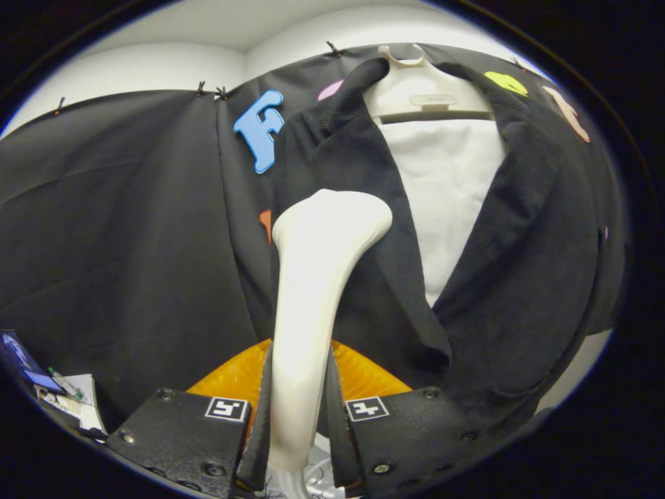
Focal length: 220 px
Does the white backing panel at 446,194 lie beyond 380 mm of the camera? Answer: No.
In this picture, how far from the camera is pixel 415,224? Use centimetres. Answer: 18.6 cm.
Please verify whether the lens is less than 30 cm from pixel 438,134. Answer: Yes.
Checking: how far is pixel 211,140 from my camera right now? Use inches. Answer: 26.1 in.
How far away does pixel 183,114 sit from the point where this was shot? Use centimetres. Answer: 55.0 cm.
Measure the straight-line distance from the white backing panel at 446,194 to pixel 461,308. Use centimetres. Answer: 11.2 cm.
